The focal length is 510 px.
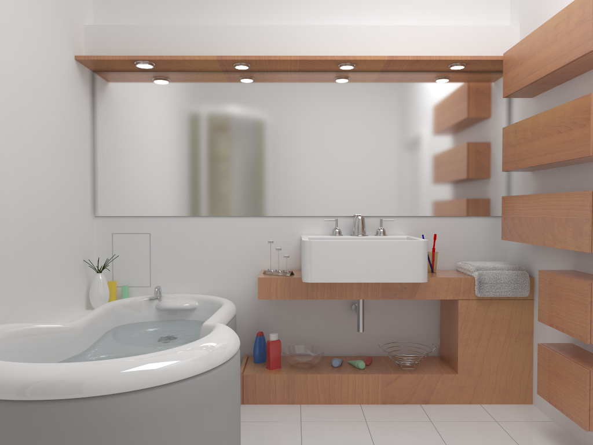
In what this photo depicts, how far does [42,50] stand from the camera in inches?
99.3

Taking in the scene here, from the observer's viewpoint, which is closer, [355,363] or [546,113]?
[546,113]

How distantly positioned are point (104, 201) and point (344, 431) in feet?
6.38

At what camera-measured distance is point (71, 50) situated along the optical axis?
285cm

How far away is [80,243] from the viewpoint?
9.74ft

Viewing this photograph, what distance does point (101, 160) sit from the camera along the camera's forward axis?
316 centimetres

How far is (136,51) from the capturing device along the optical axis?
302 centimetres

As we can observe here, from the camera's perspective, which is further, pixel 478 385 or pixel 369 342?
pixel 369 342

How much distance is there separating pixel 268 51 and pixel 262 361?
1.84 meters

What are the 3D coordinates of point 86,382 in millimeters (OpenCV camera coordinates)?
(-562, 428, 1374)

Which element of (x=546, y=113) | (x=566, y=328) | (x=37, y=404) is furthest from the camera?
(x=546, y=113)

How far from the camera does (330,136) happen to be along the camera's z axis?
3164 millimetres

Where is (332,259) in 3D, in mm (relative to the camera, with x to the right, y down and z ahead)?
(183, 192, 2643)

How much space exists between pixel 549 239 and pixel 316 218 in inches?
52.7

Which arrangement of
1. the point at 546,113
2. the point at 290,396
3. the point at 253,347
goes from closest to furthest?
the point at 546,113, the point at 290,396, the point at 253,347

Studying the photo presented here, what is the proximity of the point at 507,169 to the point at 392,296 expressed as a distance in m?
0.94

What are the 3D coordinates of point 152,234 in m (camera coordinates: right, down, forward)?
(-0.90, 0.08, 3.19)

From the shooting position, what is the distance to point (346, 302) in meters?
3.20

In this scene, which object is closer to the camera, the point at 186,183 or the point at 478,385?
the point at 478,385

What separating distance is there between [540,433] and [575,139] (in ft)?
4.62

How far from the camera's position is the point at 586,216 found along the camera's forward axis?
2041 millimetres

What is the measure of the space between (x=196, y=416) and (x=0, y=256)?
121cm

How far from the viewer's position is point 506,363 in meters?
2.85
